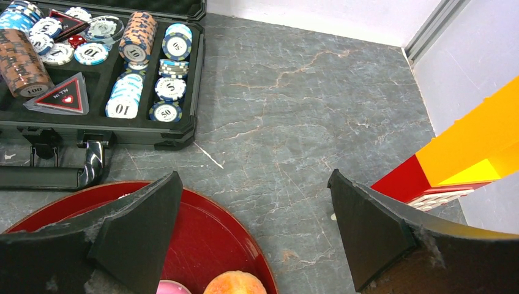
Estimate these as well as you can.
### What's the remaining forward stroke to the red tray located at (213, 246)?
1.9 cm.

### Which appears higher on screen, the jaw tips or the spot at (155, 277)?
The jaw tips.

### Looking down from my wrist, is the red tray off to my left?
Yes.

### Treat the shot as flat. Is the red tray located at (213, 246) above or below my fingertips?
Below.

